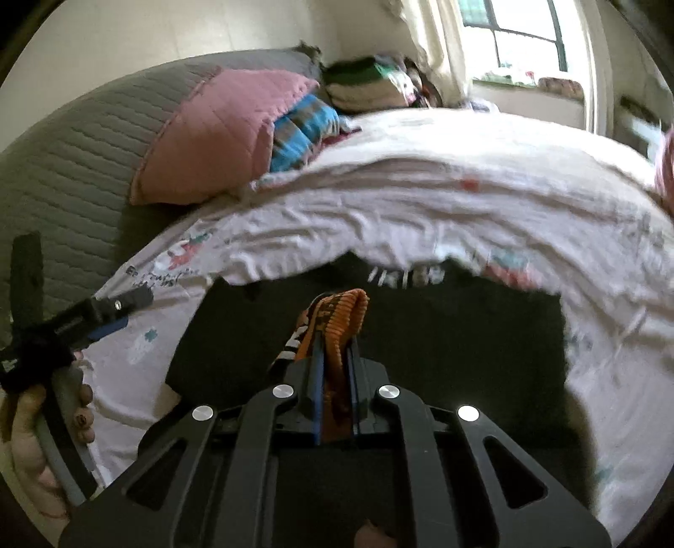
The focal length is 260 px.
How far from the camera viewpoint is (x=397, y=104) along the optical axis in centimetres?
132.8

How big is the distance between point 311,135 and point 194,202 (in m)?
0.39

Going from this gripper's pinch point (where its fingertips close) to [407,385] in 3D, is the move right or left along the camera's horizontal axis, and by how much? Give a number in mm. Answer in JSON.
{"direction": "right", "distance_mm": 62}

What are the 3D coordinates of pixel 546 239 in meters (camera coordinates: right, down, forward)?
(0.316, -0.056, 0.286)

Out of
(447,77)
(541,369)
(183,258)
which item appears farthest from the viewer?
(447,77)

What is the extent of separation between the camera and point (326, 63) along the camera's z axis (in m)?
1.37

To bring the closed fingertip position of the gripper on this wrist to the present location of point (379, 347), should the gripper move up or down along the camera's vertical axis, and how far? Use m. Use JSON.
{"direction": "down", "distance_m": 0.031}

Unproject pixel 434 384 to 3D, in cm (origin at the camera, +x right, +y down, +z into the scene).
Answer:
(8.7, 9.4, 19.9)

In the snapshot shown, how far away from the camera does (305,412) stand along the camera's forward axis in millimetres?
71

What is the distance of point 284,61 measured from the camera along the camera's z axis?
1.07m

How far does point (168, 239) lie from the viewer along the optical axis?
52.5cm

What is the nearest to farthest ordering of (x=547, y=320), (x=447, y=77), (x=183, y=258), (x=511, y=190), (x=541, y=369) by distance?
(x=541, y=369)
(x=547, y=320)
(x=511, y=190)
(x=183, y=258)
(x=447, y=77)

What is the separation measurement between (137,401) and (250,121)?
0.64 meters

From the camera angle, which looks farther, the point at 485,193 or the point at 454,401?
the point at 485,193

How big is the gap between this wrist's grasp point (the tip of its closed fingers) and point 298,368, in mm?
39

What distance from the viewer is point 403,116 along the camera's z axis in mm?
1111

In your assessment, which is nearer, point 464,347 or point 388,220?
point 464,347

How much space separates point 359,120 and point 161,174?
103.0cm

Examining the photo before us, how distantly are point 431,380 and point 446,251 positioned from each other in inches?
7.58

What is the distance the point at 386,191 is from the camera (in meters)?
0.47

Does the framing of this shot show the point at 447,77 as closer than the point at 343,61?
No

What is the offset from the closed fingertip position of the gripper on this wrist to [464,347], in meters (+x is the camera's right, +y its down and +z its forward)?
(0.122, 0.030, 0.088)

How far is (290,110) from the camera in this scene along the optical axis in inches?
25.81

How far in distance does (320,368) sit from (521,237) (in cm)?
36.7

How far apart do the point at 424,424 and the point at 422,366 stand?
0.17 m

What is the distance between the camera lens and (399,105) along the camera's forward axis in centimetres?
133.2

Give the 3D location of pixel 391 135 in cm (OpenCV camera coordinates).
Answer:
(21.3, -53.7, 86.0)
